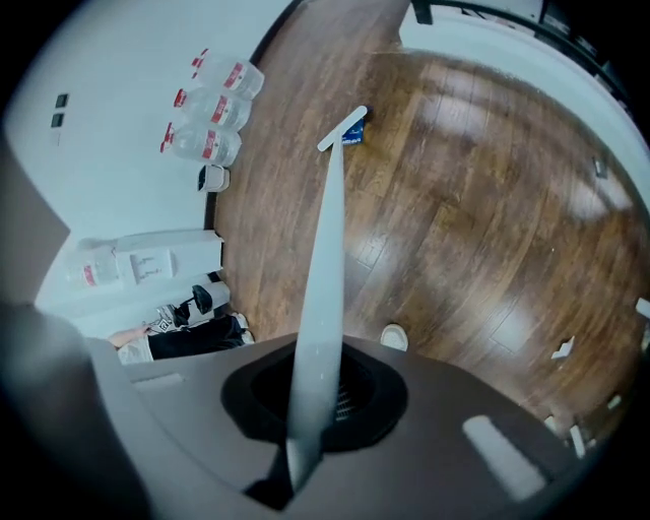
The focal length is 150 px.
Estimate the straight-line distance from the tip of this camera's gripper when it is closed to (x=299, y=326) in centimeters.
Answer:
80.4

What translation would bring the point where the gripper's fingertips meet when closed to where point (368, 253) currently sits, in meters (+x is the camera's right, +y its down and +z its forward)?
(0.178, -0.063, 0.437)

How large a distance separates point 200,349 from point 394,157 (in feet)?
5.22

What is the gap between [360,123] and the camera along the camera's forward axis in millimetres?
458

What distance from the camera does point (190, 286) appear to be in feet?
4.01

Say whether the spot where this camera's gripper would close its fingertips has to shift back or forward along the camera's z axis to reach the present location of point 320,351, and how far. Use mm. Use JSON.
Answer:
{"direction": "back", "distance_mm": 28}

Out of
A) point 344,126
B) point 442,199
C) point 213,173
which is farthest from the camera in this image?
point 213,173

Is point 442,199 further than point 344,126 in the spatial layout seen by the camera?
No

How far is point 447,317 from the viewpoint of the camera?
0.41 meters

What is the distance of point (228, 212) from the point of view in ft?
3.58

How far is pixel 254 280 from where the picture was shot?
100.2 cm

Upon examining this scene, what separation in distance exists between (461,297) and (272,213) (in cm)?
89.9

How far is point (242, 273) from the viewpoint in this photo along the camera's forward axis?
109.1 centimetres

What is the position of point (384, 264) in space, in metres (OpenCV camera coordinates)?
(0.223, 0.030, 0.516)

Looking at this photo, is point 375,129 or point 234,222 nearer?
point 375,129

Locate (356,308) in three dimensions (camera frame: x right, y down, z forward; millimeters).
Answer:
(147, 215, 602)

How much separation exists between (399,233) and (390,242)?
0.04m

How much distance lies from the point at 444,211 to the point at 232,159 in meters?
1.32

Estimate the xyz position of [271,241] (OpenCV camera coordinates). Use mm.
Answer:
(-277, -83, 829)

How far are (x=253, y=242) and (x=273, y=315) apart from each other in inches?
19.45

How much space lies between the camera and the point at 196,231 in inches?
45.66

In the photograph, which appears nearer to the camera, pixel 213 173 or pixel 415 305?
pixel 415 305

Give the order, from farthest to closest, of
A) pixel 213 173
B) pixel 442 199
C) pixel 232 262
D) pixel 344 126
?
1. pixel 232 262
2. pixel 213 173
3. pixel 344 126
4. pixel 442 199

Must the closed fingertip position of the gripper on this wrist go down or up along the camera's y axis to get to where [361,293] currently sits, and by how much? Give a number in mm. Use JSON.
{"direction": "down", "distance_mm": 93}

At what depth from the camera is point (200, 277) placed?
4.192 ft

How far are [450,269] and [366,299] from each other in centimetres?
31.7

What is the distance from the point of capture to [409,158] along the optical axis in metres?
0.41
